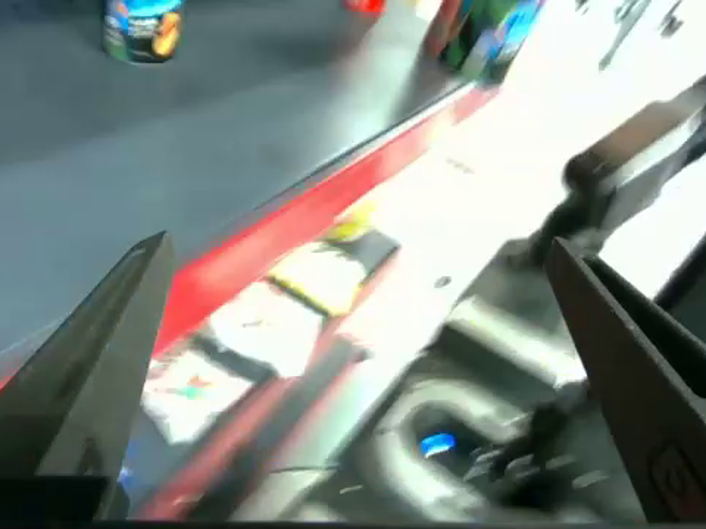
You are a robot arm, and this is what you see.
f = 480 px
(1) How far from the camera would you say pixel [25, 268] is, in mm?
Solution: 243
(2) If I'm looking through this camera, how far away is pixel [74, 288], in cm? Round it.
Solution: 24
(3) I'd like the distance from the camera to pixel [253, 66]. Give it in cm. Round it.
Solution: 46
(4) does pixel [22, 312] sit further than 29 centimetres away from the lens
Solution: No.
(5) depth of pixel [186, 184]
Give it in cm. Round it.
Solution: 32
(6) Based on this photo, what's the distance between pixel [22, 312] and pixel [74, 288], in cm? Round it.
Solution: 3
